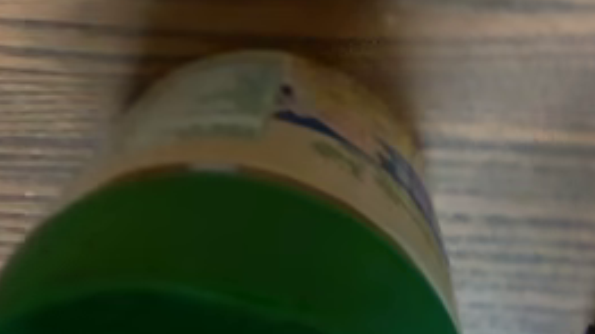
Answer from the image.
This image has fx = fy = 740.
Q: Say the depth of the spot at <432, 180>. Tell me briefly.
A: Approximately 15.6 centimetres.
Q: Tell me the distance from the viewpoint to the spot at <325, 128>. Tell me briefly.
A: Roughly 11.0 centimetres.
Q: Depth estimate for the spot at <71, 151>, please. Answer in a sentence.
A: The depth is 15.9 centimetres.
Q: Can you see whether the spot at <228, 321> or the spot at <19, 35> is farther from the camera? Answer in a sentence.
A: I think the spot at <19, 35>.
Q: Has the spot at <80, 157> got more than 30 centimetres of space between it and the camera?
A: No
Q: For this image, determine the depth of the spot at <489, 221>. Tell me briefly.
A: Somewhere near 15.9 centimetres.
